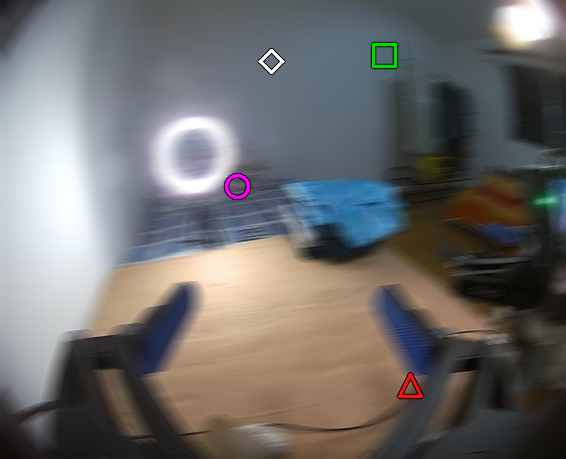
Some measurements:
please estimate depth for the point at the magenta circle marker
4.4 ft.
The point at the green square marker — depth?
5.6 ft.
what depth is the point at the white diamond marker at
4.8 ft.
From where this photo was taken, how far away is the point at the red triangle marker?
0.9 ft.
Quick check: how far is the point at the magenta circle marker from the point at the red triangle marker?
4.3 ft.
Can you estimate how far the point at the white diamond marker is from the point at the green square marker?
4.5 ft.
